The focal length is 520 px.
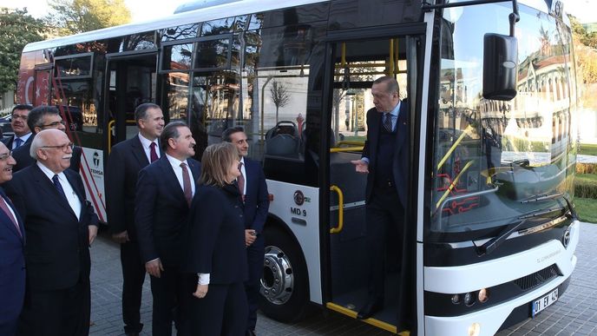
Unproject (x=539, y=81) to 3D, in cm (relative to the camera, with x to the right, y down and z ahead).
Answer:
(181, -65, 390)

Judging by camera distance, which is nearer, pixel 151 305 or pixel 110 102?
pixel 151 305

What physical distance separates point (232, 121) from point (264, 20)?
3.33ft

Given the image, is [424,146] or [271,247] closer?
[424,146]

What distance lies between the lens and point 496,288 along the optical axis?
11.7 ft

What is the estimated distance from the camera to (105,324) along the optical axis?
4734 millimetres

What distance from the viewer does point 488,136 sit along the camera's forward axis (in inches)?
141

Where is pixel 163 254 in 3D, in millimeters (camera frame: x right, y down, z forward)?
(-942, 606, 3627)

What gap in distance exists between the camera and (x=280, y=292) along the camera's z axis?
468 cm

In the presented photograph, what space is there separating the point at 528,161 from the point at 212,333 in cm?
257

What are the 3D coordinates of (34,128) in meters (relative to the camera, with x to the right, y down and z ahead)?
(-2.19, -0.32, 4.30)

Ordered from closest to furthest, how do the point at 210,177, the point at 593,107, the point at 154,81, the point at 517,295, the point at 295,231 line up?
the point at 210,177
the point at 517,295
the point at 295,231
the point at 154,81
the point at 593,107

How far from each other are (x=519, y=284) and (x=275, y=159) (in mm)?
2204

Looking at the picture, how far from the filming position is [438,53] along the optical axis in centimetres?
335

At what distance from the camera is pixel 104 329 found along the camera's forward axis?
15.2ft

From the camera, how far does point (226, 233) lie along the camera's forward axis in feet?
10.1

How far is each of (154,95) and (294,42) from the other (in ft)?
8.29

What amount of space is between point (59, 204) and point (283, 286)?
2.15m

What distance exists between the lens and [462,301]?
345cm

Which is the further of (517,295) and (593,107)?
(593,107)

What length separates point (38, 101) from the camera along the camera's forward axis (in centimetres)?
855

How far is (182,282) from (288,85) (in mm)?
1926

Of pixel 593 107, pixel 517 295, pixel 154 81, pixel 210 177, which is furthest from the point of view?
pixel 593 107
